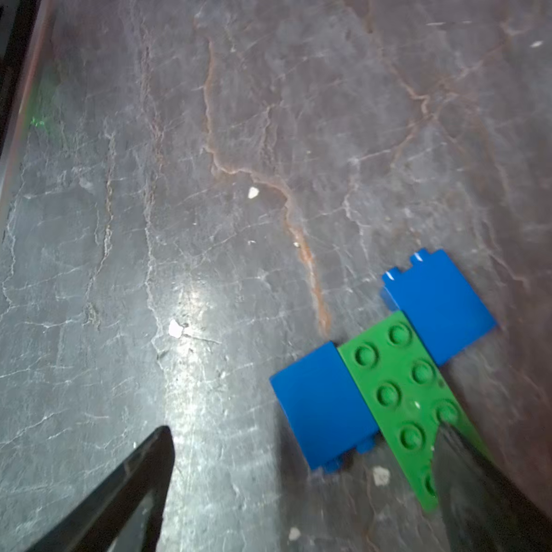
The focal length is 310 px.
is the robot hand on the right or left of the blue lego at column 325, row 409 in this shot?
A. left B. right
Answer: A.
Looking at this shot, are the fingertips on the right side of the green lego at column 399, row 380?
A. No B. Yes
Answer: A.
